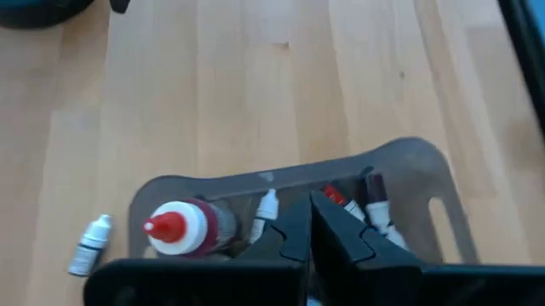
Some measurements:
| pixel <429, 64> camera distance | 290 mm |
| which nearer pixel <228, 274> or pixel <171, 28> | pixel <228, 274> |
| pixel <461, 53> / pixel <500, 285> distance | 337 mm |
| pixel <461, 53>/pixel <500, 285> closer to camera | pixel <500, 285> |
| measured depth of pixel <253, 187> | 254 mm |
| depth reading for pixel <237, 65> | 287 mm |
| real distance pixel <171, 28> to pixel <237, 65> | 86 mm |
